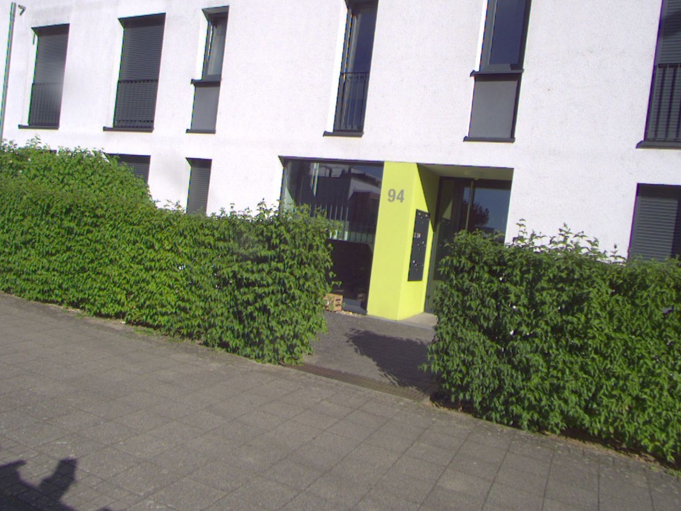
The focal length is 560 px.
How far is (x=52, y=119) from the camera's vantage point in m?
13.1

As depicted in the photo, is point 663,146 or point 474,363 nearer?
point 474,363

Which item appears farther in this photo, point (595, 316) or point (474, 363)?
point (474, 363)

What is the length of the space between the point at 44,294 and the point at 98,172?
7.72ft

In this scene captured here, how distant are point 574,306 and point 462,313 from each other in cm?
91

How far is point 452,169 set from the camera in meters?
9.05

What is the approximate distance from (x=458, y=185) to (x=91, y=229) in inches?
238

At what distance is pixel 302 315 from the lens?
19.0 feet

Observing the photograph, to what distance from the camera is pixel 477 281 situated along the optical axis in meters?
4.96

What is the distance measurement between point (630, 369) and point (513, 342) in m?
0.90

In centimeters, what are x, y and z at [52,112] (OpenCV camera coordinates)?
(-693, -329, 1312)

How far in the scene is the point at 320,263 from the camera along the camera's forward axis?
600 cm

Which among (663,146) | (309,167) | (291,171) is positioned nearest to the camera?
(663,146)

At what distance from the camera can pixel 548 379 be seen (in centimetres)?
468

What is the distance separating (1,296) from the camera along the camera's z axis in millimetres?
7632

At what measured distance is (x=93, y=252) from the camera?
6949 millimetres

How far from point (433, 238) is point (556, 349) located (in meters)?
5.58

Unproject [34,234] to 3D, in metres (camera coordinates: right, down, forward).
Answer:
(-4.11, -0.28, 7.34)

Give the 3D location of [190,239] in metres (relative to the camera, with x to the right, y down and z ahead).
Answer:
(-1.68, -0.18, 6.20)

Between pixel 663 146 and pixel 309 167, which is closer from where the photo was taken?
pixel 663 146

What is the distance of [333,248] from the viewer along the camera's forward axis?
6.34 m

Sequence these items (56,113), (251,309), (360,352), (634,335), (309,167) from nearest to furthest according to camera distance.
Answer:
(634,335) → (251,309) → (360,352) → (309,167) → (56,113)

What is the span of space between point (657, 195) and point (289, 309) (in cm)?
527
